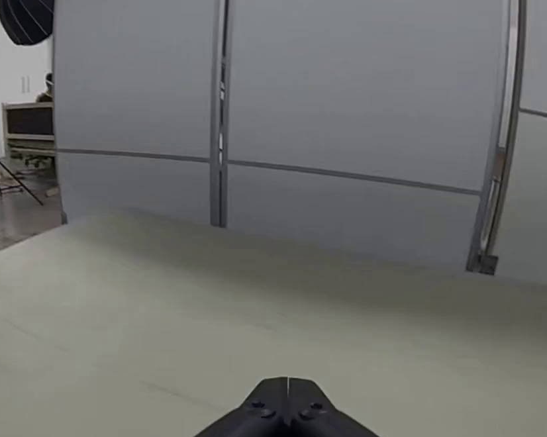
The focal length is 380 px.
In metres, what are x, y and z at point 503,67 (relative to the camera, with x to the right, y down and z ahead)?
(0.742, -0.496, 1.014)

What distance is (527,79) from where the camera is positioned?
98.8 cm

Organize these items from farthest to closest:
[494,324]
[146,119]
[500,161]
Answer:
[146,119] → [500,161] → [494,324]

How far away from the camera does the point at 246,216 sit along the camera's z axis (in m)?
1.484

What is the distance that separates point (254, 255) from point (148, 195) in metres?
0.870

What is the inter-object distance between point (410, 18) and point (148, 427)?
4.234 feet

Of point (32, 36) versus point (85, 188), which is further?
point (32, 36)

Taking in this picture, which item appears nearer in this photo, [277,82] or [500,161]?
[500,161]

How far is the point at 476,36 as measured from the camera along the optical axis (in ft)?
3.341

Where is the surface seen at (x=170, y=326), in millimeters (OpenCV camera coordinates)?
(-179, 184, 618)

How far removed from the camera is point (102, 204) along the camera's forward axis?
1720mm

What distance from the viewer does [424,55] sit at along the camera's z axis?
110.0cm

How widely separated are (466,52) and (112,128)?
4.782ft

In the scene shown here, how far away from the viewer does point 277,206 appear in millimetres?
1427

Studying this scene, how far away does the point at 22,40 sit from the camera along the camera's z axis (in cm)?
261.2

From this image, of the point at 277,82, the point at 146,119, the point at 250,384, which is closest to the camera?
the point at 250,384

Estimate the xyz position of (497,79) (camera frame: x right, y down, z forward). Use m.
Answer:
(0.725, -0.460, 1.034)

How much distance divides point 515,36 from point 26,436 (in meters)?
1.531

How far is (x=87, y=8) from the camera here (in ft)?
4.783

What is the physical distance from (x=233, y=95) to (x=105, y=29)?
72.4cm

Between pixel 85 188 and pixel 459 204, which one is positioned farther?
pixel 85 188

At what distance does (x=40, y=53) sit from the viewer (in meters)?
5.335

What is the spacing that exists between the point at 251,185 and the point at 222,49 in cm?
53.1
